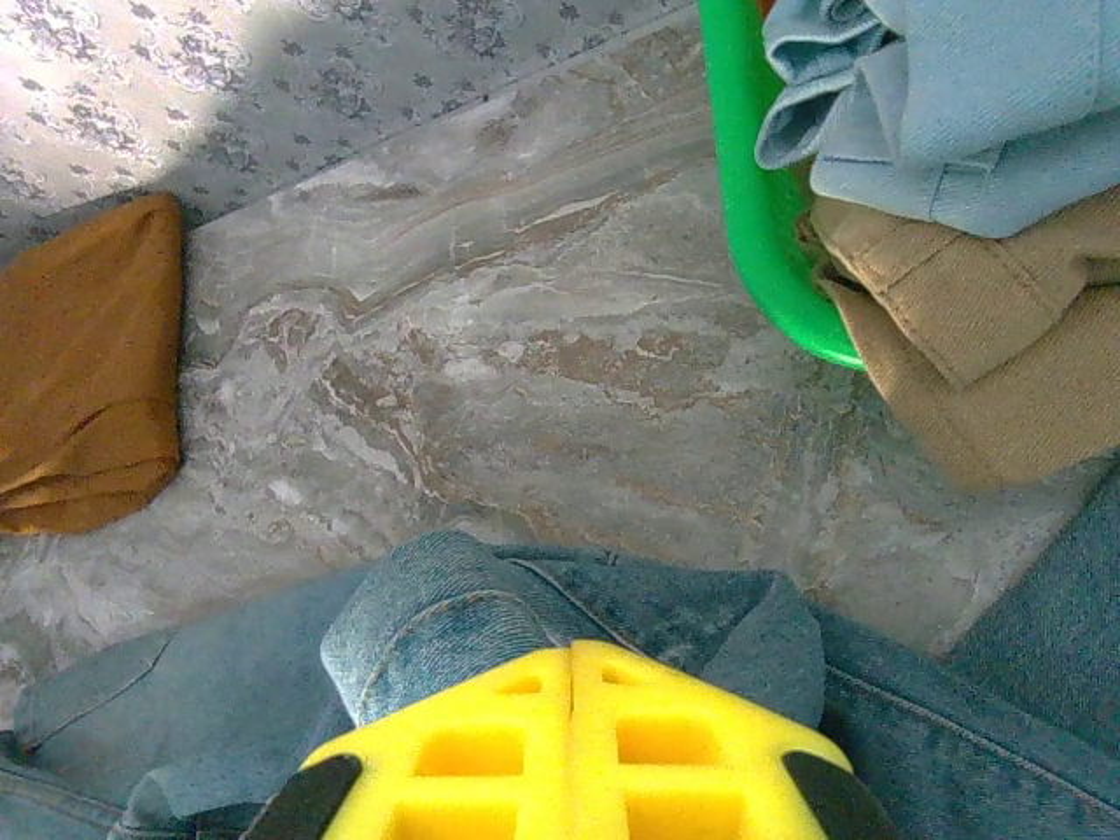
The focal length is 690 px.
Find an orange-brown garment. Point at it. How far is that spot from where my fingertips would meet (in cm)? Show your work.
Where the fingertips would meet: pixel (570, 679), depth ≈ 9.3 cm
Orange-brown garment: pixel (91, 301), depth ≈ 55.6 cm
Forward = object depth - fingertip depth = 55.6 - 9.3 = 46.3 cm
Right of the fingertips ≈ -38.8 cm
Down from the fingertips ≈ -13.3 cm
Distance = sqrt(forward^2 + right^2 + down^2) = sqrt(46.3^2 + (-38.8)^2 + (-13.3)^2) = 61.9 cm
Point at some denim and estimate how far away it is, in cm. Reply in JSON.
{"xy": [168, 734], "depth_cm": 41.2}
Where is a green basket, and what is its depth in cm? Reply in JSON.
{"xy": [763, 202], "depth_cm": 25.6}
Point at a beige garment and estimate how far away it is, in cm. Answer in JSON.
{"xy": [1024, 406], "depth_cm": 19.8}
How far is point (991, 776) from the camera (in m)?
0.24
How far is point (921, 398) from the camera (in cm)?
20.8
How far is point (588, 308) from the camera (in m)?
0.39
